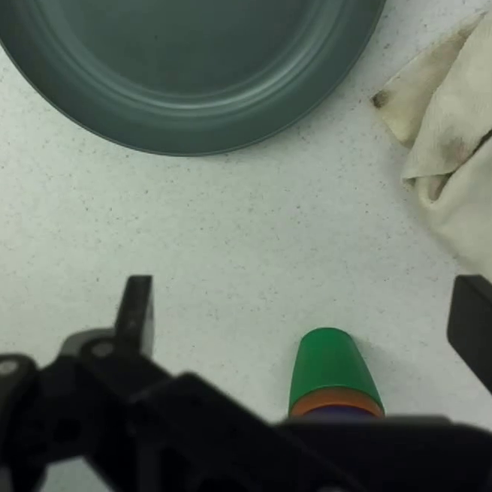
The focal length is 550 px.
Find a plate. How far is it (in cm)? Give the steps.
Position in the image: (185, 47)
Endpoints: (8, 53), (360, 53)
Size in the image = 360 - 8 = 352 px
Real size ≈ 22.8 cm
Depth = focal length · real size / size in the image = 550 · 22.8 / 352 = 35.6 cm
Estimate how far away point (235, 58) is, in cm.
37.8
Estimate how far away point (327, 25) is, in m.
0.36
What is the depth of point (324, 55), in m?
0.36
